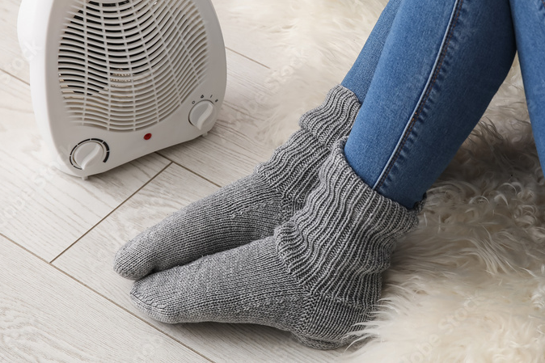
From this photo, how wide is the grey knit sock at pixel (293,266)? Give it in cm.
roughly 11.7cm
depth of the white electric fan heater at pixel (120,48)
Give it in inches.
39.8in from the camera.
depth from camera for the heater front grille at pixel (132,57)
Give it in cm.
It's 102.2cm away.
